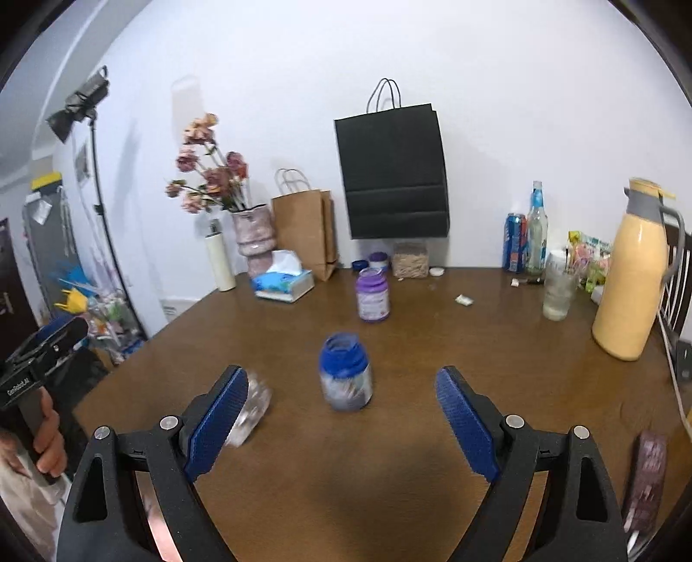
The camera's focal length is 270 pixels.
Query: Please work out how wide the blue jar seen at <344, 365> is. In metres, please.
Result: 0.063
Query: Which is nearest the camera out of the blue jar seen at <344, 365> and the cup seen at <561, 283>?
Result: blue jar
Query: I want to know how far the cup seen at <561, 283> is from the blue jar seen at <344, 365>. In metres, please.
Result: 0.448
